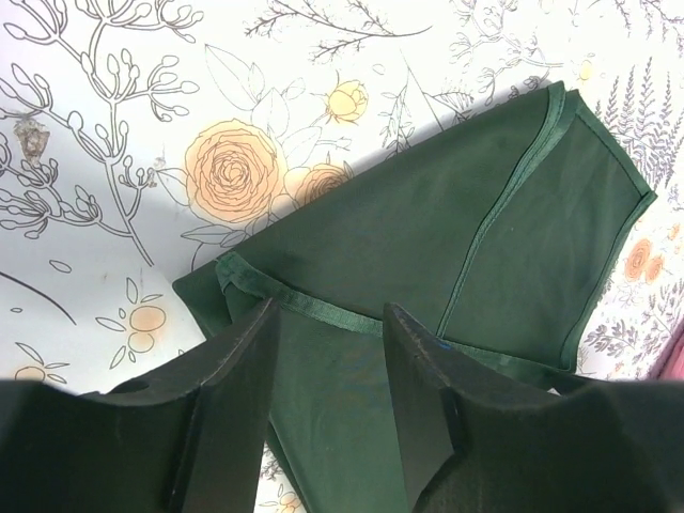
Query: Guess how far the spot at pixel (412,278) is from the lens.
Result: Approximately 0.220 m
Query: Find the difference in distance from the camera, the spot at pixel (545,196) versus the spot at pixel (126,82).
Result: Approximately 0.124 m
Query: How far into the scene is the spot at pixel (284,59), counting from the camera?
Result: Approximately 0.156 m
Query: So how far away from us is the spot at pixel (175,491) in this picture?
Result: Approximately 0.063 m
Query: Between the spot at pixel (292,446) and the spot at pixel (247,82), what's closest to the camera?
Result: The spot at pixel (247,82)
